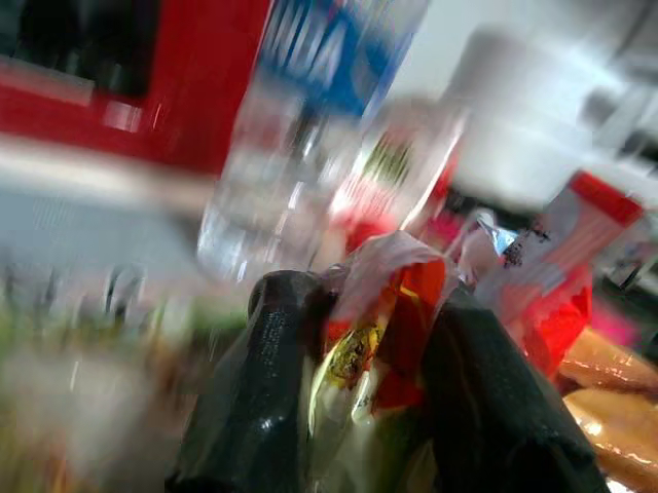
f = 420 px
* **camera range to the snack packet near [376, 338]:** 0.07 m
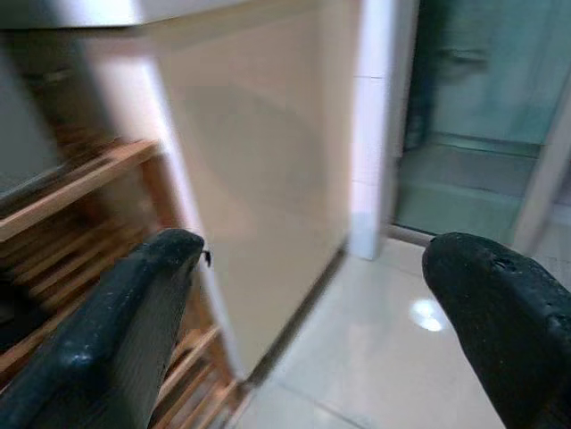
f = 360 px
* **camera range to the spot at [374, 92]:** 0.79 m
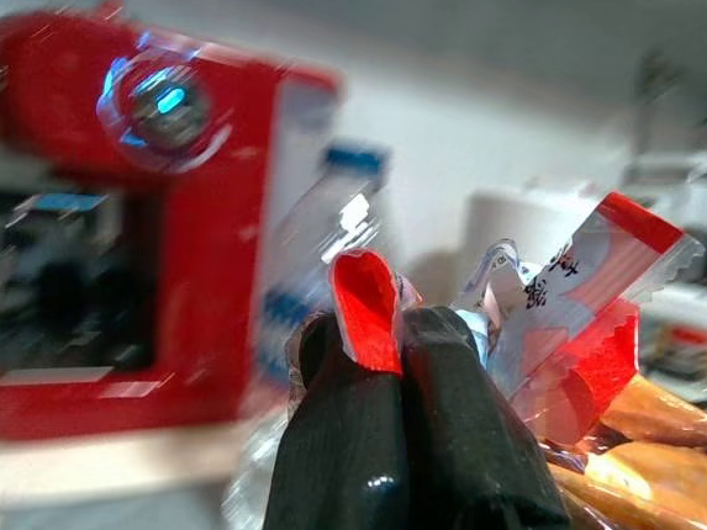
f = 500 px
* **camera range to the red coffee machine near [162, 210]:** 0.35 m
